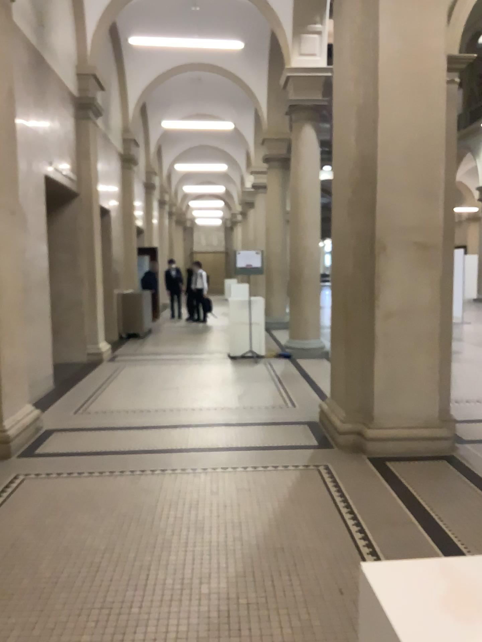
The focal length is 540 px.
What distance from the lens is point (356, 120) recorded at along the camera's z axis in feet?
14.4

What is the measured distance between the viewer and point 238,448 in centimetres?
450

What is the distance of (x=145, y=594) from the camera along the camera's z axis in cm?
253

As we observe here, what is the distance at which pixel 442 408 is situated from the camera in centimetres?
455

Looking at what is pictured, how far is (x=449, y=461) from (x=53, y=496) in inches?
115

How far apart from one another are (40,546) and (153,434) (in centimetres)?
191

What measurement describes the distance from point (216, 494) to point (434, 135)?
3.22 metres

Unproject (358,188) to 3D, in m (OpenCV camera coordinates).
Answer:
(0.99, -1.05, 4.48)

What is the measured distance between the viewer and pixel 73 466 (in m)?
4.13

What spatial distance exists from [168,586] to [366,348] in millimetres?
2635

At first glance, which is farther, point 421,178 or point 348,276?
point 348,276

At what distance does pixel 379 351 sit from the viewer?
4.43 metres

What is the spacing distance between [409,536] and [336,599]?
78 cm

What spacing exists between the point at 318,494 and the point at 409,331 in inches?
60.9

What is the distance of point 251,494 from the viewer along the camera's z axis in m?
3.63

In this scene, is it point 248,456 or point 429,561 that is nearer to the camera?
point 429,561

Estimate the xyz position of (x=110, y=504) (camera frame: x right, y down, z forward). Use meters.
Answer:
(-0.84, 1.23, 3.48)

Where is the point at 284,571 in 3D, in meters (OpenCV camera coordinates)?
(0.22, 1.30, 2.70)

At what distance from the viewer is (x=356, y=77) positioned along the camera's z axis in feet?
14.3

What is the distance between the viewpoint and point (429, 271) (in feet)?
14.3
